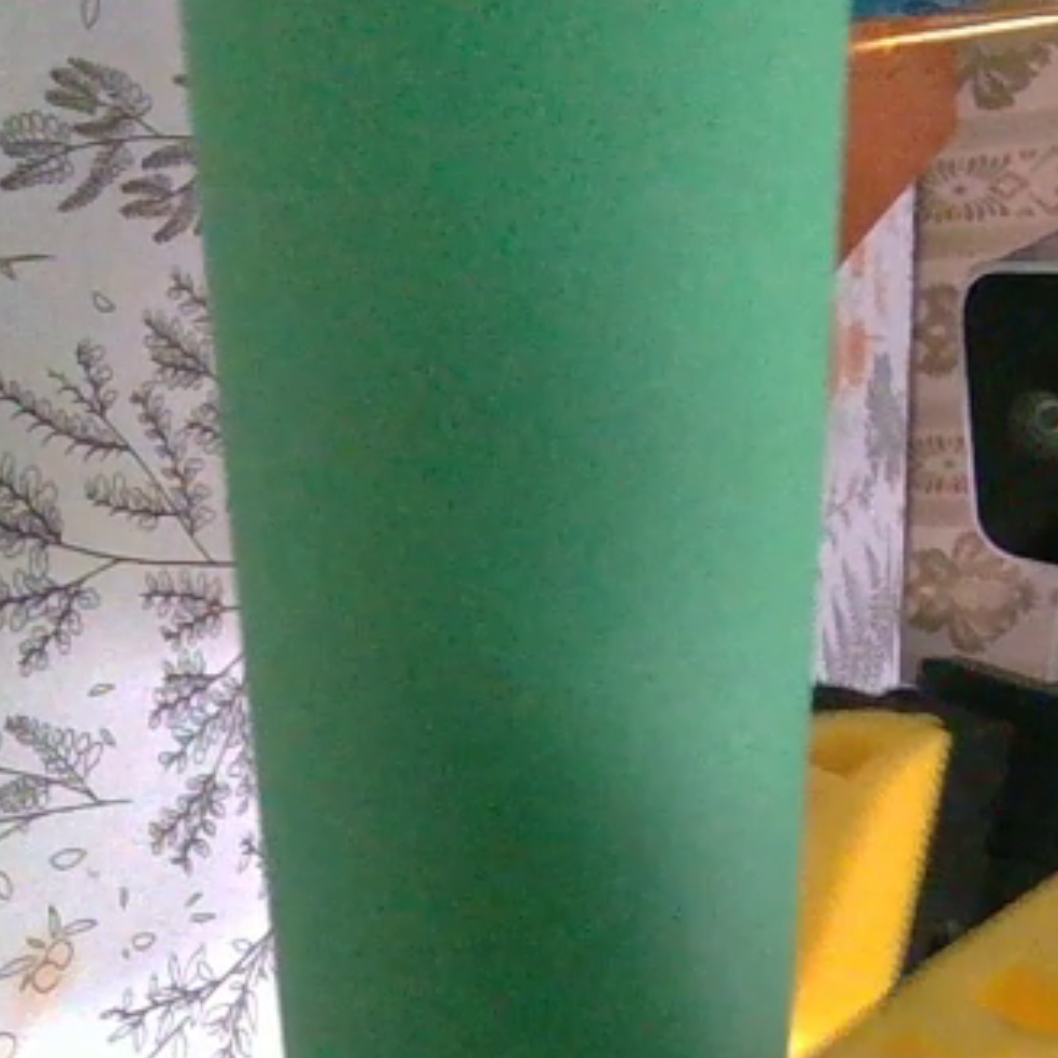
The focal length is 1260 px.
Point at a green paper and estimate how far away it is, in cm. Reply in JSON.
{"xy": [524, 179], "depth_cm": 3.9}
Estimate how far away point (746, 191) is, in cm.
4.2
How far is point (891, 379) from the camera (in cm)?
59.7
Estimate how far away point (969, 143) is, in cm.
63.5
